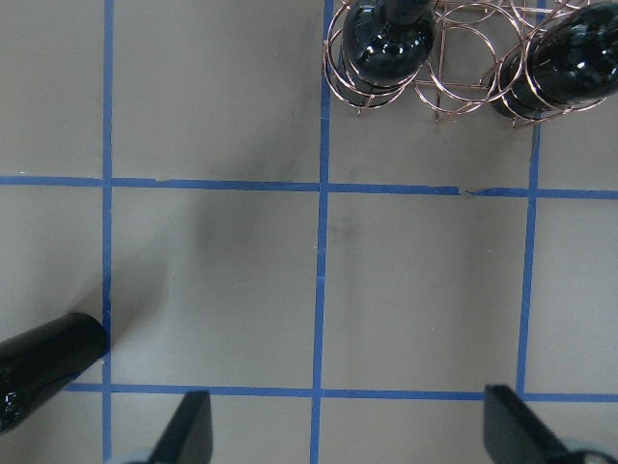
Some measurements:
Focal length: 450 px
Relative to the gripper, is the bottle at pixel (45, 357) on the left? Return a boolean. True
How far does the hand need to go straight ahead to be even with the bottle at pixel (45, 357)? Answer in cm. I'd say 24.2cm.
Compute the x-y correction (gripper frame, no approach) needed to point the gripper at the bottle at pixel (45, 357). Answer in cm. Go 25.5cm to the left and 7.9cm down.
